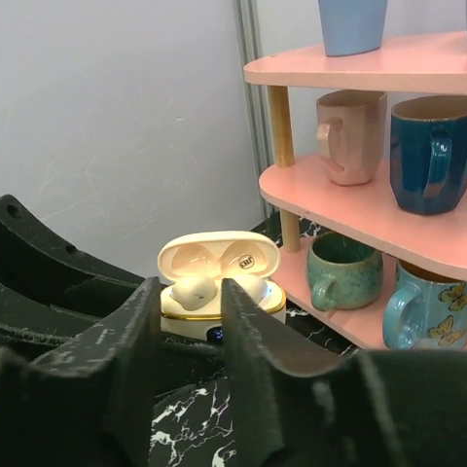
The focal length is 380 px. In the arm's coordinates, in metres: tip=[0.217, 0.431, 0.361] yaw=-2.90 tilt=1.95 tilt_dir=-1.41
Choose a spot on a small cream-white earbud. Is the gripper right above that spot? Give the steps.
Small cream-white earbud: pixel (194, 292)
Where the gripper would land: (191, 299)
Offset right in the image ≈ 0.001 m
Offset up in the image ≈ 0.002 m
Image right, in the arm's axes = (cos(yaw), sin(yaw)) = (cos(-2.90), sin(-2.90)) = (-0.971, -0.239)
Image up, in the arm's axes = (-sin(yaw), cos(yaw)) = (0.239, -0.971)
Move = offset right * image right + offset up * image up = 0.001 * (-0.971, -0.239) + 0.002 * (0.239, -0.971) = (0.000, -0.002) m
Goal = tip + move = (0.217, 0.431) + (0.000, -0.002) = (0.217, 0.429) m
Distance to move = sqrt(0.000^2 + (-0.002)^2) = 0.002 m
Lined up (within 0.02 m)? 0.002 < 0.02, so yes
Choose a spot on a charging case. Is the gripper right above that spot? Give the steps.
Charging case: pixel (215, 255)
Where the gripper would land: (191, 299)
Offset right in the image ≈ 0.012 m
Offset up in the image ≈ 0.019 m
Image right, in the arm's axes = (cos(yaw), sin(yaw)) = (cos(-2.90), sin(-2.90)) = (-0.971, -0.239)
Image up, in the arm's axes = (-sin(yaw), cos(yaw)) = (0.239, -0.971)
Move = offset right * image right + offset up * image up = 0.012 * (-0.971, -0.239) + 0.019 * (0.239, -0.971) = (-0.007, -0.021) m
Goal = tip + move = (0.217, 0.431) + (-0.007, -0.021) = (0.210, 0.410) m
Distance to move = sqrt((-0.007)^2 + (-0.021)^2) = 0.022 m
Lined up (within 0.02 m)? 0.022 >= 0.02, so no
